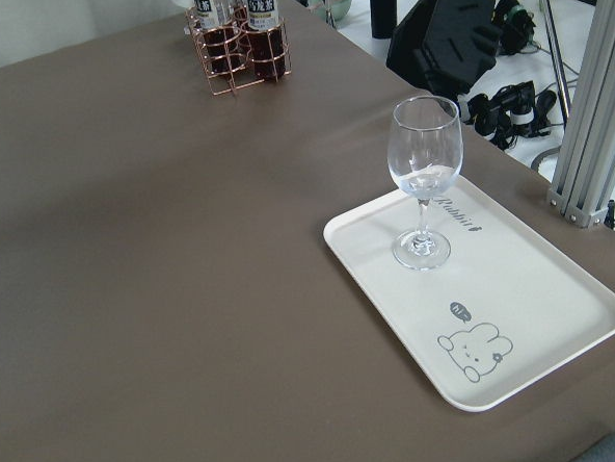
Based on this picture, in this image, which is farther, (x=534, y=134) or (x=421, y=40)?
(x=421, y=40)

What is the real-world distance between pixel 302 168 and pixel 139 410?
0.431 m

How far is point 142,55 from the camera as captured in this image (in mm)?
1214

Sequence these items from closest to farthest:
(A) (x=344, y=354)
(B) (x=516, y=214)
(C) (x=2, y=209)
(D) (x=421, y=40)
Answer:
(A) (x=344, y=354)
(B) (x=516, y=214)
(C) (x=2, y=209)
(D) (x=421, y=40)

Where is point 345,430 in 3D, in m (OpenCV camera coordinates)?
(0.036, 0.191, 0.466)

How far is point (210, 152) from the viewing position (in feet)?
2.786

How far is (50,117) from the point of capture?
1041 millimetres

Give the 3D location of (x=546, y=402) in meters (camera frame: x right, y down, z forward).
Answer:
(0.226, 0.162, 0.459)

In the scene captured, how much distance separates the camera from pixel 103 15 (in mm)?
1847

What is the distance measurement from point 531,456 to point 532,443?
0.012 metres

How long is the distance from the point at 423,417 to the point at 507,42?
993mm

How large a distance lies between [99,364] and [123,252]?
184 millimetres

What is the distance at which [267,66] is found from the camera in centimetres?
99.4

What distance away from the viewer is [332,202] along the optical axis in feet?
2.319

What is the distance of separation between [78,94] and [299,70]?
1.713 ft

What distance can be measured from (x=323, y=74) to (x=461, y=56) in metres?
0.276

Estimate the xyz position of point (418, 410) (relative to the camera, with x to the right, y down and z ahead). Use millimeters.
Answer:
(107, 174, 470)

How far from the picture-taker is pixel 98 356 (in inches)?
22.32

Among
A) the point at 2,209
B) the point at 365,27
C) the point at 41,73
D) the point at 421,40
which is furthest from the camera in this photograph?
the point at 365,27

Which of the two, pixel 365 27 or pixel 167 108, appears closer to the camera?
pixel 167 108

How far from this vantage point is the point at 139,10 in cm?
189.5

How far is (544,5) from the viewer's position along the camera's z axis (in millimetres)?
1141
